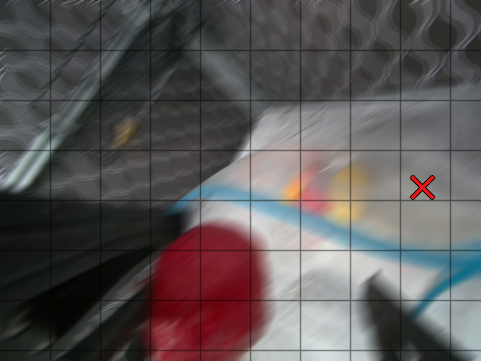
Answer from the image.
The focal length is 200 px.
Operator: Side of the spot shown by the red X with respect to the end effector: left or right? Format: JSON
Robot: {"answer": "right"}
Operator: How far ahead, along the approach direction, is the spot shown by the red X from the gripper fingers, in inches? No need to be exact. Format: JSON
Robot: {"answer_in": 7}
